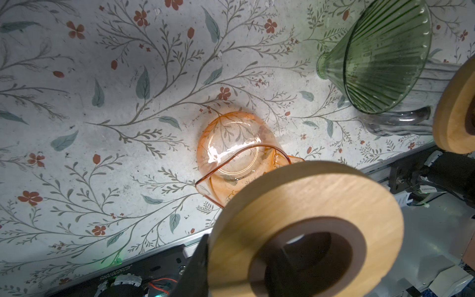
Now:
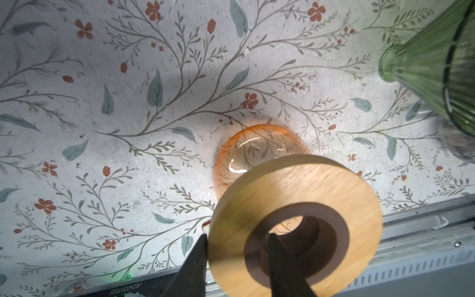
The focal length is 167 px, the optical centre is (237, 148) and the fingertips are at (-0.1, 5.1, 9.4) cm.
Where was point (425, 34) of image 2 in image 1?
[338, 47]
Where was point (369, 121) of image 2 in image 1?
[313, 108]
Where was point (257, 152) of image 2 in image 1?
[232, 137]
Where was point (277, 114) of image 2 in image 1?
[246, 104]
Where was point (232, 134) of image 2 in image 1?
[211, 121]
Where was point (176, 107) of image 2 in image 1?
[162, 99]
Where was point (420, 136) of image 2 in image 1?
[348, 119]
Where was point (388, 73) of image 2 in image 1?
[322, 73]
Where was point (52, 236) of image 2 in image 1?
[37, 228]
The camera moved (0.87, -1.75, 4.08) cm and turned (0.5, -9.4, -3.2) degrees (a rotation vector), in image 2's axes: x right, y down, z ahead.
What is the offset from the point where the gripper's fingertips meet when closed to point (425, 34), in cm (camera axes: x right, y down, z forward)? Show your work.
Match in image 1: (338, 47)
Lens distortion: small
With the camera's turn undone = (338, 47) rotated by (-0.5, 9.4, 3.2) degrees = (386, 43)
Shift in x = 386 - 425 = -39 px
Pixels from centre = 386 - 237 = 149 px
Depth = (focal length * move right - pixels from centre * move ahead) / shift = (167 * 0.87 - 149 * 4.08) / (-39) = (145.29 - 607.92) / (-39) = -462.63 / (-39) = 11.9 cm
Right of the camera ~ 13.5 cm
Down from the camera ~ -7.6 cm
Offset = (right, down, depth) - fingertips = (13.5, -7.6, 11.9) - (-0.1, 5.1, 9.4) = (13.6, -12.7, 2.5) cm
Between the fingers? no
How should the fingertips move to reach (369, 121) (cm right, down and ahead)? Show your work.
Match in image 1: (313, 108)
Lens distortion: small
With the camera's turn undone = (313, 108) rotated by (-0.5, 9.4, 3.2) degrees = (351, 111)
Shift in x = 351 - 369 = -18 px
Pixels from centre = 351 - 237 = 114 px
Depth = (focal length * move right - pixels from centre * move ahead) / shift = (167 * 0.87 - 114 * 4.08) / (-18) = (145.29 - 465.12) / (-18) = -319.83 / (-18) = 17.8 cm
Right of the camera ~ 14.1 cm
Down from the camera ~ -2.7 cm
Offset = (right, down, depth) - fingertips = (14.1, -2.7, 17.8) - (-0.1, 5.1, 9.4) = (14.2, -7.8, 8.4) cm
Between the fingers? no
